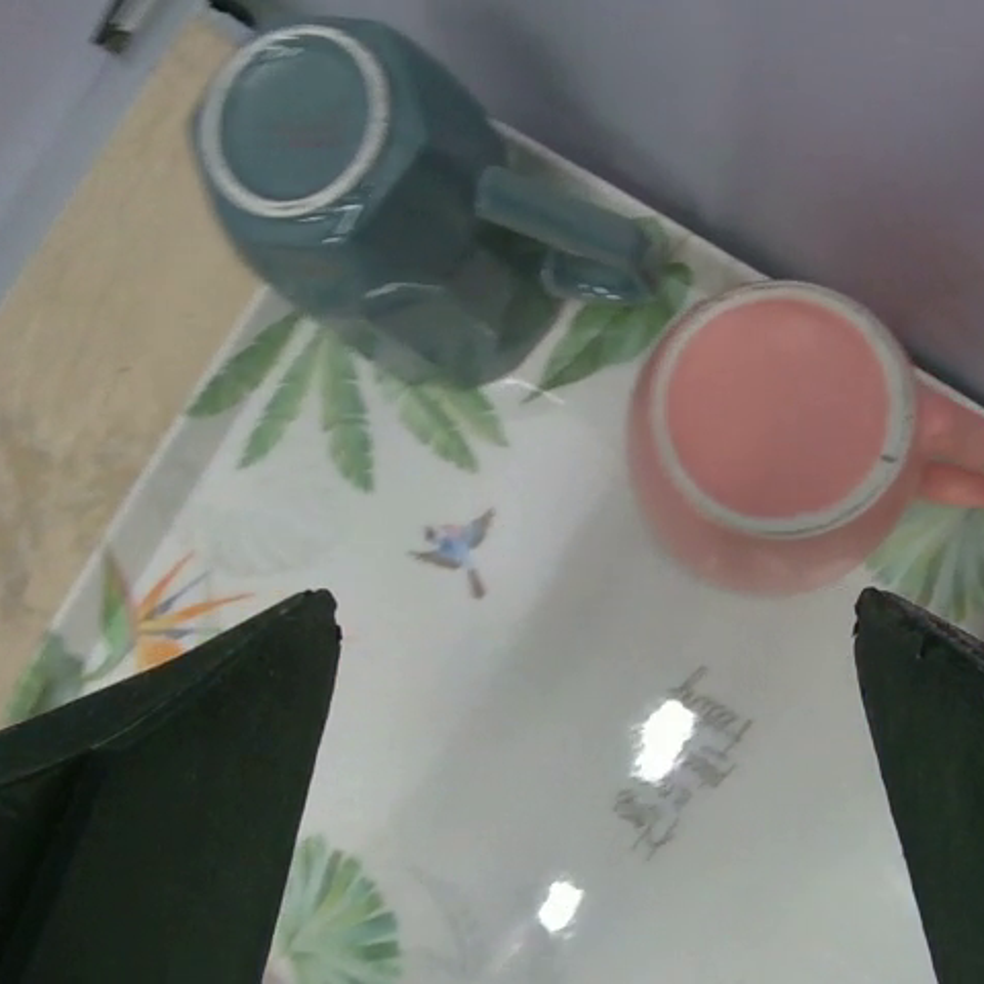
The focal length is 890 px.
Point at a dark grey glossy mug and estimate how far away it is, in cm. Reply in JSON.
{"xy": [419, 244], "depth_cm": 22.3}
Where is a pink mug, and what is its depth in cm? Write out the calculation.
Position in the image: (792, 435)
Edge pixels: (760, 284), (870, 551)
Apparent size = sqrt((870 - 760)**2 + (551 - 284)**2) = 289 px
Actual size ~ 6.5 cm
Depth = focal length * actual size / apparent size = 890 * 6.5 / 289 = 20.0 cm
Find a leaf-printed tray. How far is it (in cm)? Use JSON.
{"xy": [599, 794], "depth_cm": 29.6}
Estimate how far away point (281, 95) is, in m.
0.210
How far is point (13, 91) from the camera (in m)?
0.346
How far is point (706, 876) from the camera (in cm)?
28.8
